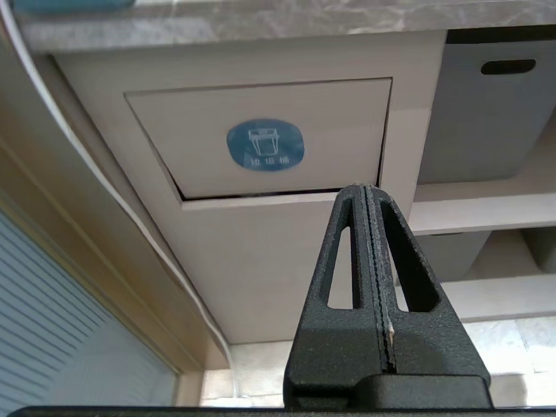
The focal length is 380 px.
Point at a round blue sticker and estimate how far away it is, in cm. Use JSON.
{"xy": [264, 139], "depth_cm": 46.6}
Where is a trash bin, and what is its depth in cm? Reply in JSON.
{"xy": [509, 65], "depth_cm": 54.4}
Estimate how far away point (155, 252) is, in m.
0.55
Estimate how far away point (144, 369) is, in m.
0.67
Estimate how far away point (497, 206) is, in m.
0.70
